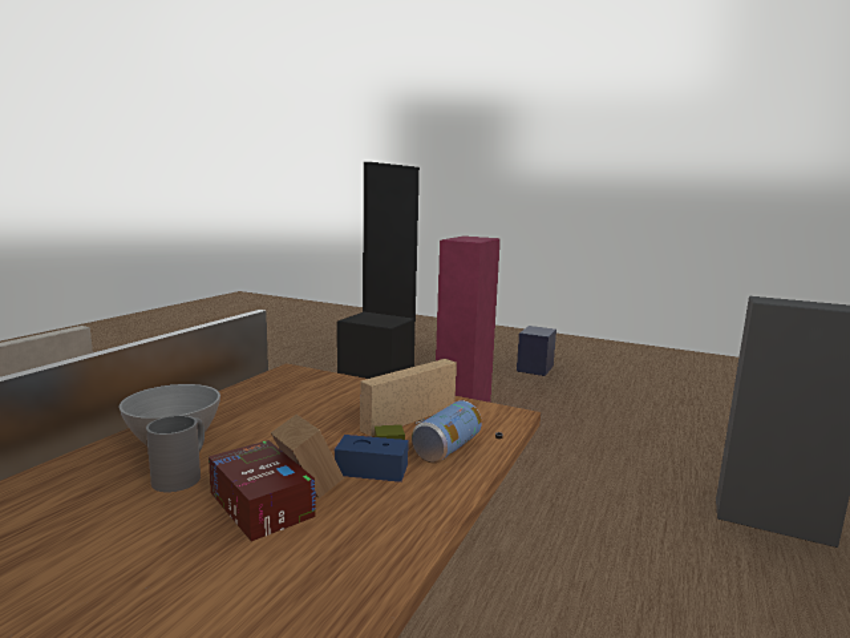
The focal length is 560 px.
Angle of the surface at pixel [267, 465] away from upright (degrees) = 90
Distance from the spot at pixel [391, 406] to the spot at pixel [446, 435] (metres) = 0.155
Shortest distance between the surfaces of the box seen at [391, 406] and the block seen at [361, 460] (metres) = 0.085
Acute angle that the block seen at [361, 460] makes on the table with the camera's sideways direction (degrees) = 8
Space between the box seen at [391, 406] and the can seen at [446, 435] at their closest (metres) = 0.069
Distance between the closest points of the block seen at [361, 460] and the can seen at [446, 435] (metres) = 0.023
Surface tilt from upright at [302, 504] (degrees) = 0
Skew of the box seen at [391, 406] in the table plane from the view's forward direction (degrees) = 46
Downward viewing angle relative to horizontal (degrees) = 13
